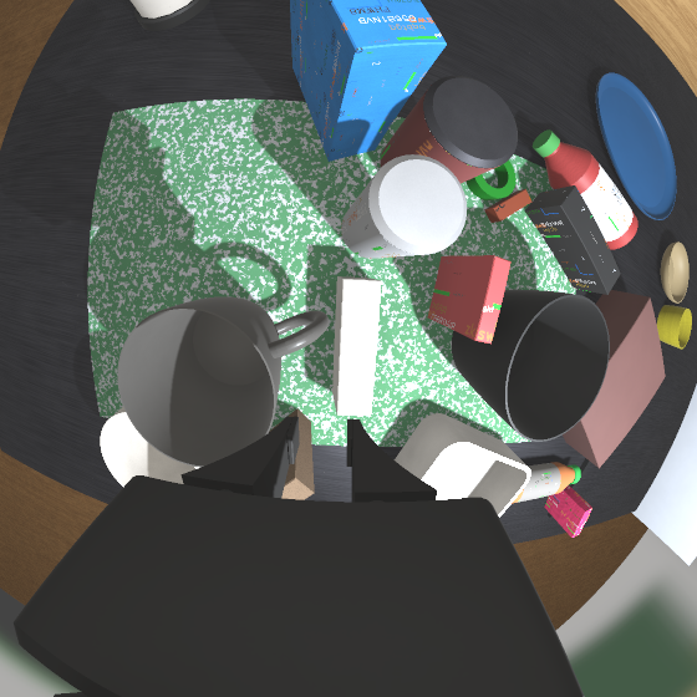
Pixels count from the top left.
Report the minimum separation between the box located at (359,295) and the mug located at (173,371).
Approx. 13 millimetres.
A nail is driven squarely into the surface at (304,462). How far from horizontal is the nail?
Approx. 0°.
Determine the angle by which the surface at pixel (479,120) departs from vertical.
Approx. 90°.
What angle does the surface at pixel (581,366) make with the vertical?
Approx. 3°.
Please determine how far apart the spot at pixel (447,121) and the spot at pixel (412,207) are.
Approx. 65 millimetres.
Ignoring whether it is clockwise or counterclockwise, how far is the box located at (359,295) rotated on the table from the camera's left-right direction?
Approx. 87°.
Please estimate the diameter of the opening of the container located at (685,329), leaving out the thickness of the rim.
Approx. 66 millimetres.
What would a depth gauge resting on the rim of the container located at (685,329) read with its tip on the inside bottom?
Approx. 48 millimetres.
